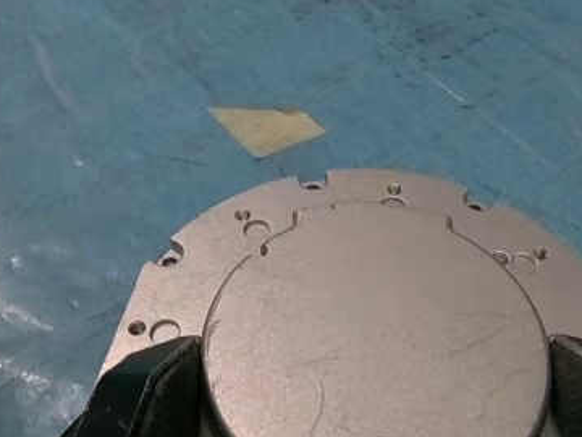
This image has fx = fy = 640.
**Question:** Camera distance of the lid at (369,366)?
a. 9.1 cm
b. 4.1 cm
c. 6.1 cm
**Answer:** a

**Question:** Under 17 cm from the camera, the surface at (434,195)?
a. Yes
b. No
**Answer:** a

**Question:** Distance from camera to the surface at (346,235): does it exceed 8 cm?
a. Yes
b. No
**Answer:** a

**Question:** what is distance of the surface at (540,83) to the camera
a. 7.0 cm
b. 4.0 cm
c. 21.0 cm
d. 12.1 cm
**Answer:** c

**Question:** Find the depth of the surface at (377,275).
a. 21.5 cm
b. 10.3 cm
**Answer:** b

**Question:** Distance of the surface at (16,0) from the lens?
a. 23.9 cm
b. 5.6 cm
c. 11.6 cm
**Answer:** a

